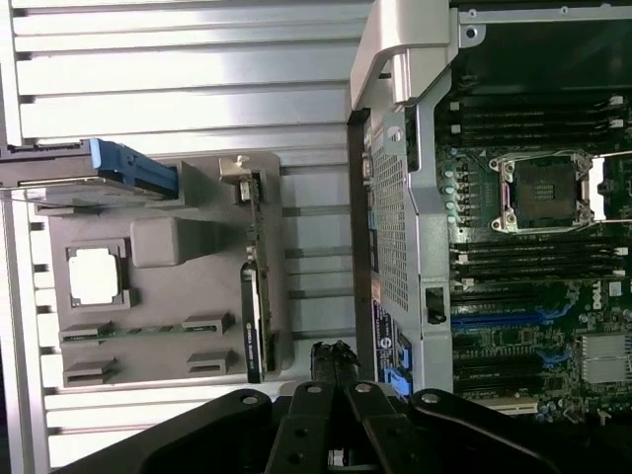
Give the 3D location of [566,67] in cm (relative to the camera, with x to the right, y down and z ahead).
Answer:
(19.2, -13.3, 29.4)

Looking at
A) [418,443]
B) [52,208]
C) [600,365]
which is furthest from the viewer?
[600,365]

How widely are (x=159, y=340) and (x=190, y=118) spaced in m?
0.212

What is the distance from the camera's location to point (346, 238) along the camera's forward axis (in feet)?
1.228

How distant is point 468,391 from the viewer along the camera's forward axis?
1.192ft

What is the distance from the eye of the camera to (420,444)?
0.259 ft

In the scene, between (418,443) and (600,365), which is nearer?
(418,443)

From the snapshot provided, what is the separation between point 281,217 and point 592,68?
11.02 inches

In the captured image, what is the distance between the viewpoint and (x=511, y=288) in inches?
14.12

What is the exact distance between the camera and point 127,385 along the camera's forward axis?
0.374 metres

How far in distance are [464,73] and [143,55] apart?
0.290 meters

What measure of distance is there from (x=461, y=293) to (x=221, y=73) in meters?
0.305

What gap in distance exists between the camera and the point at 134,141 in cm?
36.7

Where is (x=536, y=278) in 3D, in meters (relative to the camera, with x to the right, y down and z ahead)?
(0.205, 0.035, 0.357)

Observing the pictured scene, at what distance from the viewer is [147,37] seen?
364 mm

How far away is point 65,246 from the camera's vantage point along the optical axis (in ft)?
1.147

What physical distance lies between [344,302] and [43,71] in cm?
36.0

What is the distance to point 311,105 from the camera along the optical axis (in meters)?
0.369

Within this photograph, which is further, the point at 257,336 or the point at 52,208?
the point at 52,208

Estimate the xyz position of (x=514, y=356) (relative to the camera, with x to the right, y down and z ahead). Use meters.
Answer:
(0.188, 0.109, 0.363)

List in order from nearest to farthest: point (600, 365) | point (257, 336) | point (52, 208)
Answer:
point (257, 336), point (52, 208), point (600, 365)

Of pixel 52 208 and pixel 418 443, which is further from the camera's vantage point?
pixel 52 208

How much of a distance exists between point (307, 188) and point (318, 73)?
0.358 ft
